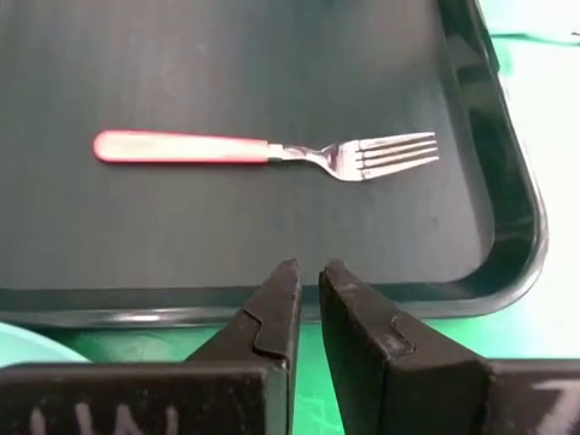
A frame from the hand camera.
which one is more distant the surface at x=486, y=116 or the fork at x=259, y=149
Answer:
surface at x=486, y=116
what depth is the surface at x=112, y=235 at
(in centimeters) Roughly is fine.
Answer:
20
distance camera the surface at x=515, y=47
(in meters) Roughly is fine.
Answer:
0.32
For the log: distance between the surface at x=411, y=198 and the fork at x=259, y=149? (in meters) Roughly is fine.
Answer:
0.10
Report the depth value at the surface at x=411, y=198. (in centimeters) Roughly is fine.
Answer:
24
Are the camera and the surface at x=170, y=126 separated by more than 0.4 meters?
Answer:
no
